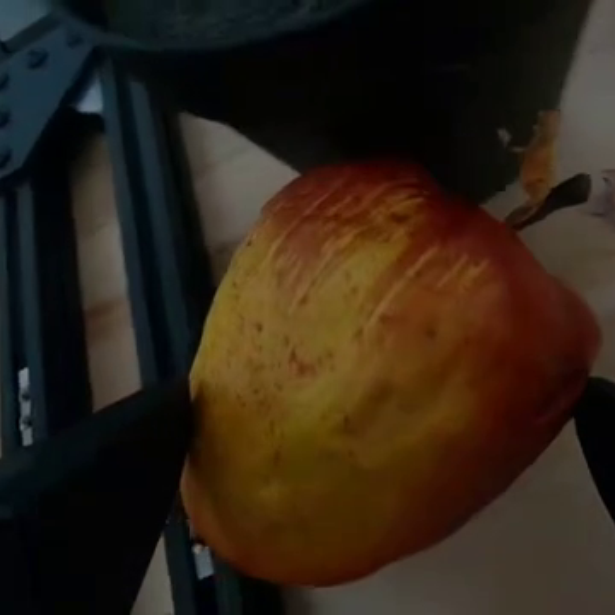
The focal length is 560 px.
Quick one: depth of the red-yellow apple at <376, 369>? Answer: 3.3 in
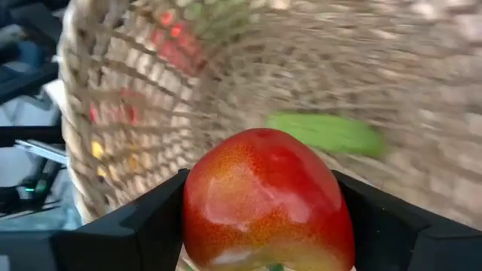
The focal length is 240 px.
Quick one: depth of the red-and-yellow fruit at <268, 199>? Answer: 2.7 in
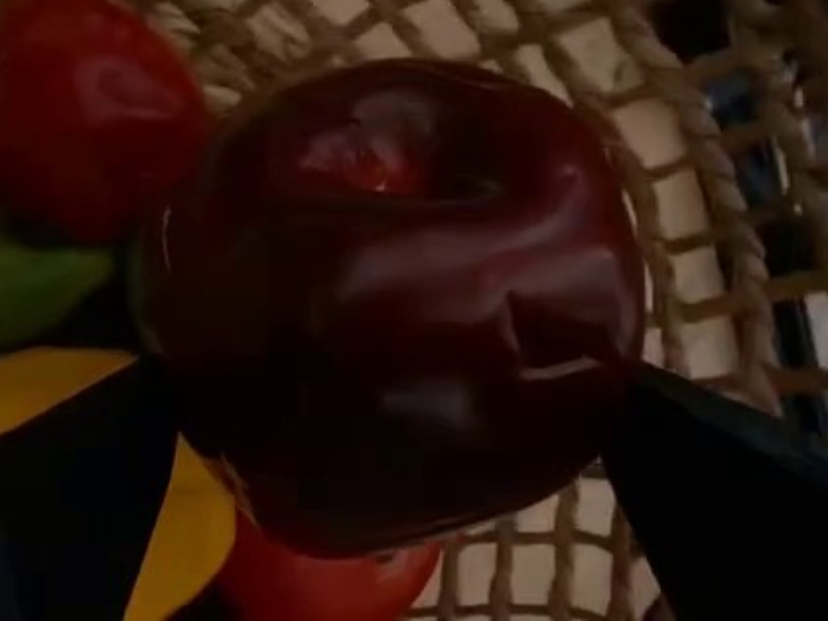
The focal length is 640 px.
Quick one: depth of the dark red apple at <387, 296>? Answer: 3.0 in
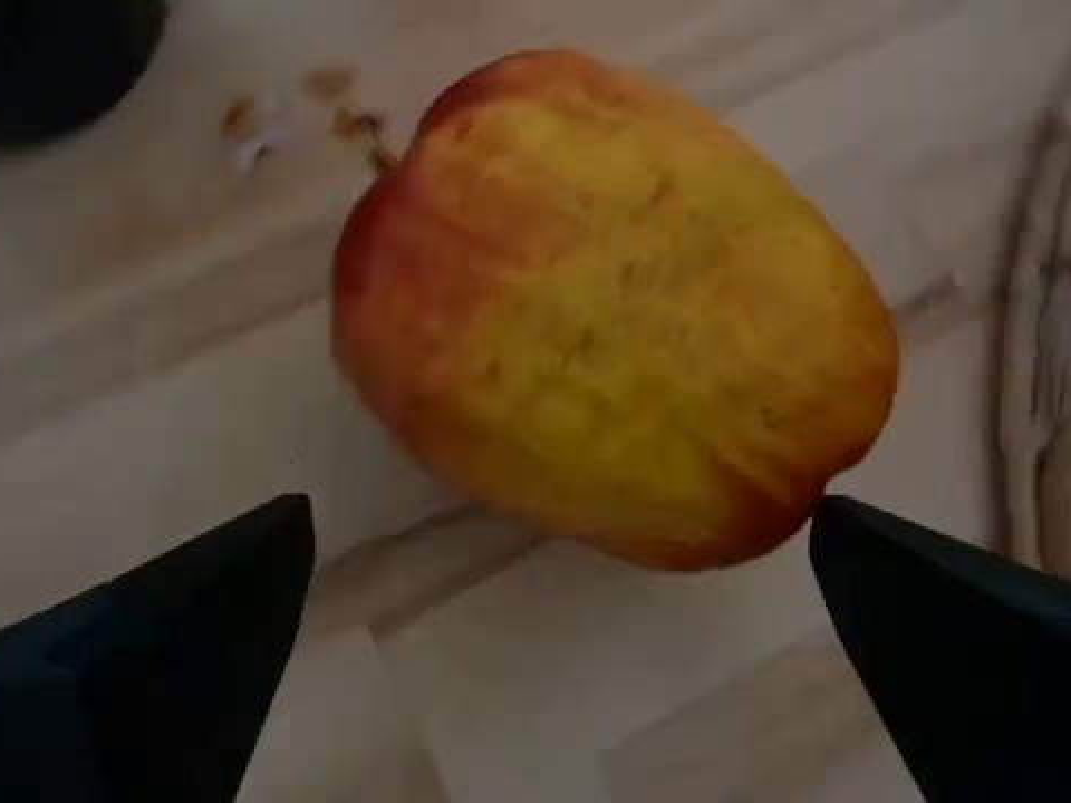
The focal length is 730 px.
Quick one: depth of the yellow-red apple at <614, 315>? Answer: 3.7 in
